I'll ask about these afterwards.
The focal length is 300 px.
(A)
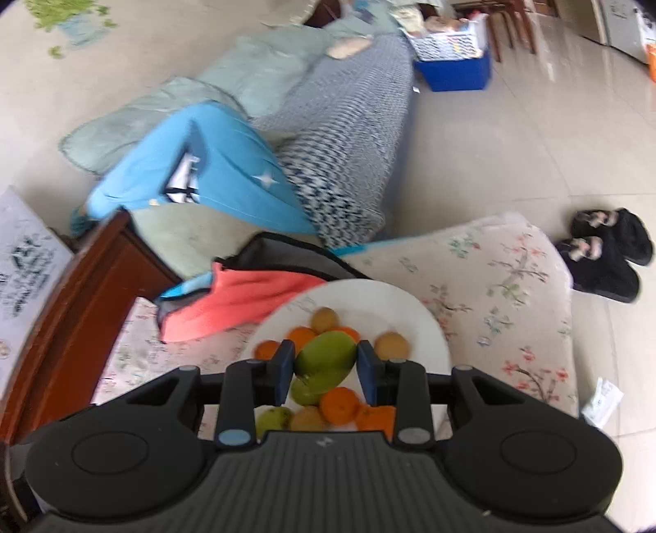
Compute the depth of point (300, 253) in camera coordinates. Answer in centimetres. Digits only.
37.9

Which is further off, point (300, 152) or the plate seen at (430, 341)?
point (300, 152)

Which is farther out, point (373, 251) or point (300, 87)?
point (300, 87)

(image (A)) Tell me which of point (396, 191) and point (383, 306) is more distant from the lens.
point (396, 191)

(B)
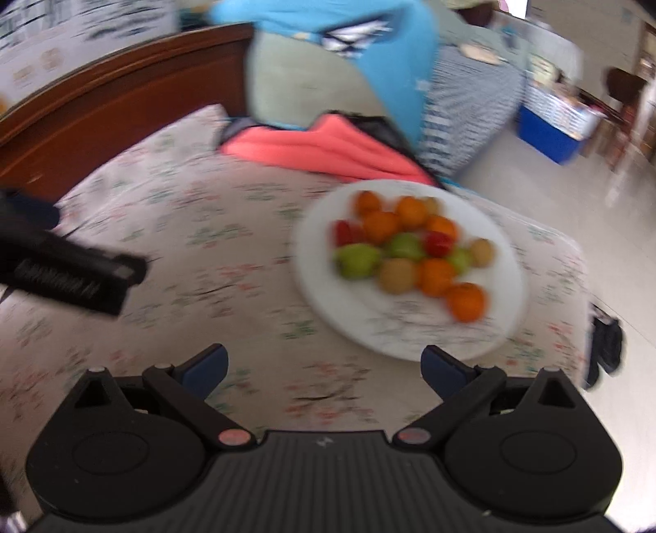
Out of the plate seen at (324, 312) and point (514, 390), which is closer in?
point (514, 390)

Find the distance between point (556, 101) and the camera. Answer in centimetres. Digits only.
100.2

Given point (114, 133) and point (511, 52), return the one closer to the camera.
point (114, 133)

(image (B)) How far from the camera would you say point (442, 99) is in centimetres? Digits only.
46.9

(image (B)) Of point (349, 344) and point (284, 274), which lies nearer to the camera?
point (349, 344)

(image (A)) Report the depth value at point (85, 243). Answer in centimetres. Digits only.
42.7

